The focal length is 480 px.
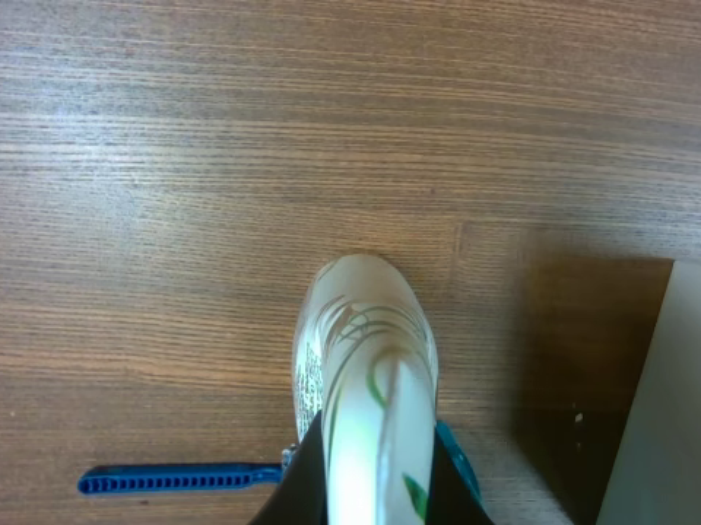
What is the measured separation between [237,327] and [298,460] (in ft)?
0.610

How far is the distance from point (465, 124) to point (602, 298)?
0.125 meters

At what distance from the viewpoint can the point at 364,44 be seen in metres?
0.232

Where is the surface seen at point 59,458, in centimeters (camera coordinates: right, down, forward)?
(-15.3, 10.3, 25.6)

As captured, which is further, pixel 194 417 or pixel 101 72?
pixel 194 417

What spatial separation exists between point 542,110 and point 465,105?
1.64 inches

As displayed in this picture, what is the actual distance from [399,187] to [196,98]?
4.24 inches

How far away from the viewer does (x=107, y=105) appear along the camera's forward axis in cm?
23.0

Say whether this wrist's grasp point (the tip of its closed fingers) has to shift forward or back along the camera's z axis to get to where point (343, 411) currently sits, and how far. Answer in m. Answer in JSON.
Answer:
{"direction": "back", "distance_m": 0.041}

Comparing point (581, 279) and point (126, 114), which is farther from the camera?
point (581, 279)

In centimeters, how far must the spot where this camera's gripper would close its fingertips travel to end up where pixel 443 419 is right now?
18.5

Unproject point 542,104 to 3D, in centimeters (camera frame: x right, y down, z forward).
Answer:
(10.0, -8.3, 24.1)

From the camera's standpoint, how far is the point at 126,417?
0.254m

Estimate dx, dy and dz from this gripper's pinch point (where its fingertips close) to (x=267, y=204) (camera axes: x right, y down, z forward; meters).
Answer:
(-0.046, -0.063, 0.146)

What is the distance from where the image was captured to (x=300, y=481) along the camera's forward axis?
0.214 ft

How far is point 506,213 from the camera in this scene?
0.815ft

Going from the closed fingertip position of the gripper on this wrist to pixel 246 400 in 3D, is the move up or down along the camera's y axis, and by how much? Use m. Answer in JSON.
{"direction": "down", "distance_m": 0.040}

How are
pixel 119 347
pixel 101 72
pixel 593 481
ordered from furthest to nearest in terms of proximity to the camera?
pixel 593 481, pixel 119 347, pixel 101 72

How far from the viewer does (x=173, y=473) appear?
0.830 ft

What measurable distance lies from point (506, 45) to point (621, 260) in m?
0.133

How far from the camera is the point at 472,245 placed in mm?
250

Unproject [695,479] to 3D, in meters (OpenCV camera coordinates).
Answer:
(0.167, 0.105, 0.217)

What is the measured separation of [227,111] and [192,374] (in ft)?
0.444

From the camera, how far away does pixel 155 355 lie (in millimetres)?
250

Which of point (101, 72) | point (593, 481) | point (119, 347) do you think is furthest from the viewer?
point (593, 481)

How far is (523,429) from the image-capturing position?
269 millimetres
